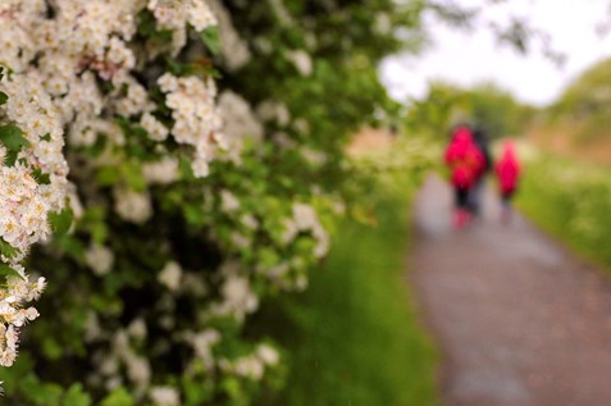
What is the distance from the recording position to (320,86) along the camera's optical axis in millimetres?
3720

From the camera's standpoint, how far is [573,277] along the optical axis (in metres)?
11.6

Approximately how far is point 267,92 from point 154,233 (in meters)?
0.99

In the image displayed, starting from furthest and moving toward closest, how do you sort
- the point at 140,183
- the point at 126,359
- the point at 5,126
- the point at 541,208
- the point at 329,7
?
the point at 541,208 → the point at 329,7 → the point at 126,359 → the point at 140,183 → the point at 5,126

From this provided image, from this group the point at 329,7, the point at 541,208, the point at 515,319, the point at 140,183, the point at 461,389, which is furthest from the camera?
the point at 541,208

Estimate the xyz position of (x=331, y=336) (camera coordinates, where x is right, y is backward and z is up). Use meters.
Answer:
(0.20, -6.55, -1.13)

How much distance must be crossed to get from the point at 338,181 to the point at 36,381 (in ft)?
7.11

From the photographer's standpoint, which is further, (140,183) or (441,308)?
(441,308)

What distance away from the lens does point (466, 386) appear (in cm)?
723

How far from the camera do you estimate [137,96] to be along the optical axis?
250 centimetres

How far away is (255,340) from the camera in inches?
201

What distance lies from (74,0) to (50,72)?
9.6 inches

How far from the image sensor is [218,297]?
3.90 m

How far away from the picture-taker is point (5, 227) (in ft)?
5.68

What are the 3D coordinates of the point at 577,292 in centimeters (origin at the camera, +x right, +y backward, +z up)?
(363, -1067, -120)

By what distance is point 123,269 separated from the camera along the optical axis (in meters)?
3.38

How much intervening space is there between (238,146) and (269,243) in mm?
600

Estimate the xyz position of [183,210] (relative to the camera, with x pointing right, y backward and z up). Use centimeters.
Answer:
(-54, -329, -3)

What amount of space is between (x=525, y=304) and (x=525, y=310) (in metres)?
0.29

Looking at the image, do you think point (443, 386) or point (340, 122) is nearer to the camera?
point (340, 122)

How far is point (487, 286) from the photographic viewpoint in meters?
10.7

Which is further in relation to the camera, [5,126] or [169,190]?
[169,190]

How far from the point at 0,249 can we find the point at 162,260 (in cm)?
168
